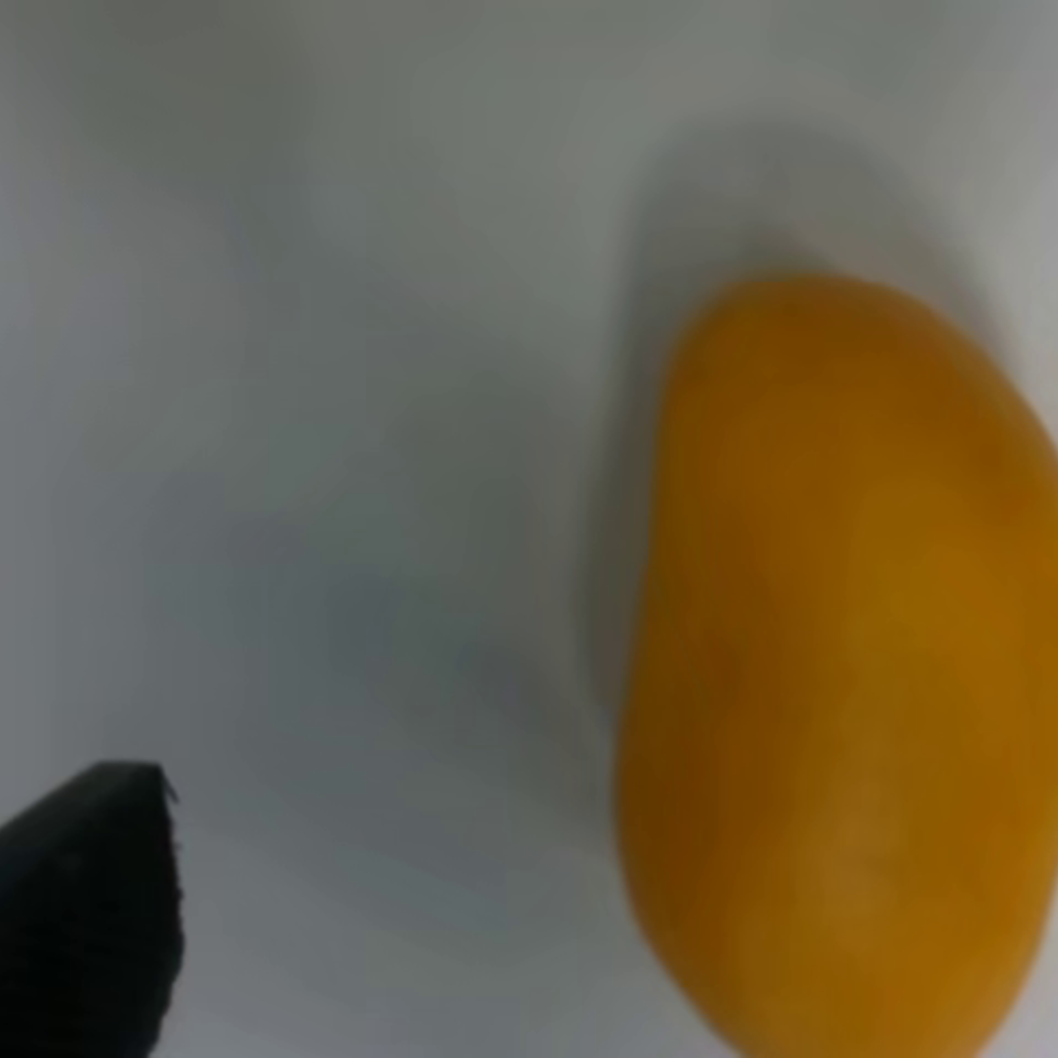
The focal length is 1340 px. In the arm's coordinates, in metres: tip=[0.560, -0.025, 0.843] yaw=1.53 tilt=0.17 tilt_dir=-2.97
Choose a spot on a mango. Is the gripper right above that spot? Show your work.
Mango: at (849, 660)
Going straight down, the gripper lands at: (672, 657)
Error right in the image: about 0.021 m
Error up in the image: about 0.004 m
Image right, in the arm's axes = (cos(yaw), sin(yaw)) = (cos(1.53), sin(1.53)) = (0.041, 0.999)
Image up, in the arm's axes = (-sin(yaw), cos(yaw)) = (-0.999, 0.041)
Move = error right * image right + error up * image up = 0.021 * (0.041, 0.999) + 0.004 * (-0.999, 0.041) = (-0.003, 0.021) m
Target = tip + move = (0.560, -0.025) + (-0.003, 0.021) = (0.557, -0.004) m
Distance to move = sqrt((-0.003)^2 + 0.021^2) = 0.021 m
Lined up (within 0.02 m)? 0.021 >= 0.02, so no
